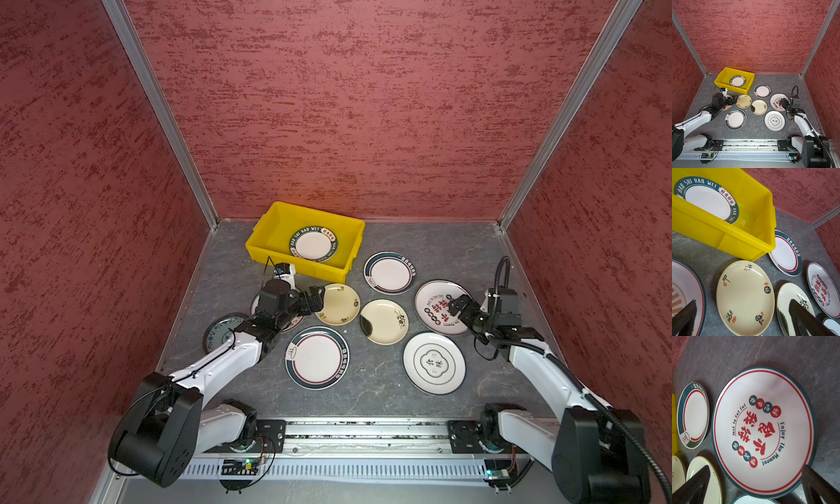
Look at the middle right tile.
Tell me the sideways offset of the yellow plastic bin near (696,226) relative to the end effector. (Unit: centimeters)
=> left: 9.0
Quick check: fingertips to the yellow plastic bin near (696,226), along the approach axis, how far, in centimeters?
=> 12.9
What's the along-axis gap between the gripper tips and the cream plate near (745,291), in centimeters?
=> 10.5
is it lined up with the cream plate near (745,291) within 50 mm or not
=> no
